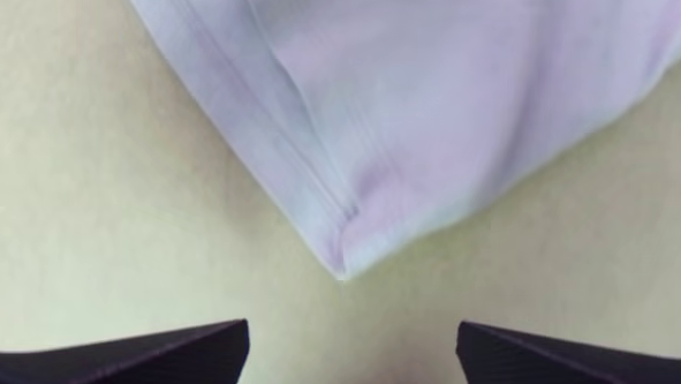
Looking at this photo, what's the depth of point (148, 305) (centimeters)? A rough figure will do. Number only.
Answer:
14
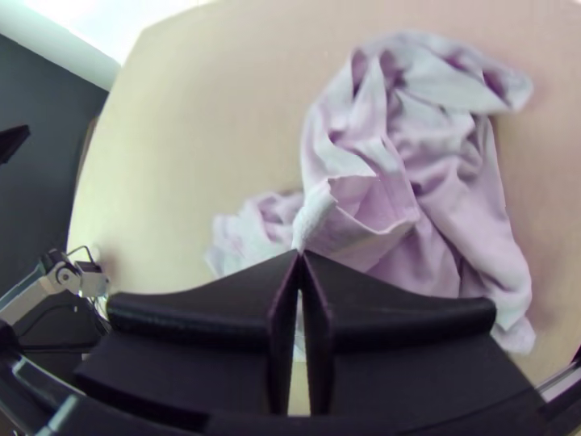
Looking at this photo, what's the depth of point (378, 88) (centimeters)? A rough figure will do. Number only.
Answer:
22
